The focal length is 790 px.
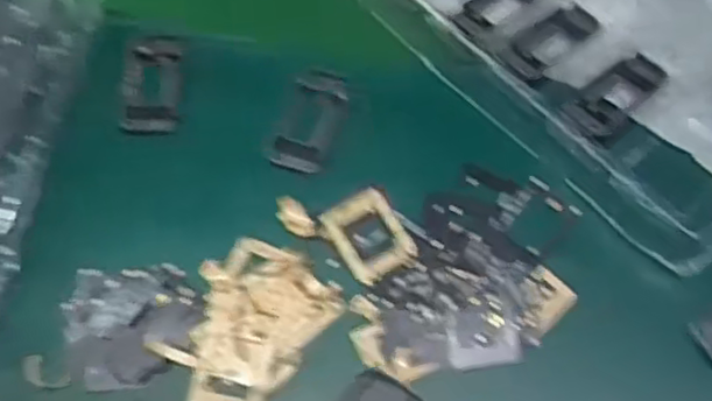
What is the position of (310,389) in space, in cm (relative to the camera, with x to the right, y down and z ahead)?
(-2.6, 11.0, 46.1)

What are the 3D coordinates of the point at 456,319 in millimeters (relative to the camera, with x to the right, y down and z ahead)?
(60, 71, 463)

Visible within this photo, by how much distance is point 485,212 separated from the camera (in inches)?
19.51

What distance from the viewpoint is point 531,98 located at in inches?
20.10

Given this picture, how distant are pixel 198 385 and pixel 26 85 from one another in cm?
20.2

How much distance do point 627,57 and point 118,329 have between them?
1.225 feet

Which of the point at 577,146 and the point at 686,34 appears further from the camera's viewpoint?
the point at 686,34

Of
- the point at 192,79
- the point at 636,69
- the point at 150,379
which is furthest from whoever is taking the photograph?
the point at 192,79

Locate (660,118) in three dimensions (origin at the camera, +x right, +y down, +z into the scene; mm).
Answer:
(213, -58, 537)

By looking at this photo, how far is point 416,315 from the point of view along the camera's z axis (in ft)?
1.540

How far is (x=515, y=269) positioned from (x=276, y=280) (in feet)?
0.479

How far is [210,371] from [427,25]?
0.271 metres

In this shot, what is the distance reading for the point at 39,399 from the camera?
47.4 centimetres

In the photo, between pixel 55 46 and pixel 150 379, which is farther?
pixel 55 46

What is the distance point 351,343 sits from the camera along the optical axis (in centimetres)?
47.0

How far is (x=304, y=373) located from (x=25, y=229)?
19.9 cm

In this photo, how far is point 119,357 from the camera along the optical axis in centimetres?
47.5

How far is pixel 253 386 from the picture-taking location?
0.460 m

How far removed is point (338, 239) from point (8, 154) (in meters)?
0.195

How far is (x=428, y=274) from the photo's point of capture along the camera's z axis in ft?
1.568

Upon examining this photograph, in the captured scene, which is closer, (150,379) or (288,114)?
(150,379)

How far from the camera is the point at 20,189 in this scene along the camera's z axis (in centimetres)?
50.2

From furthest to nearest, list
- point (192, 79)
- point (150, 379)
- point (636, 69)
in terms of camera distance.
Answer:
1. point (192, 79)
2. point (636, 69)
3. point (150, 379)
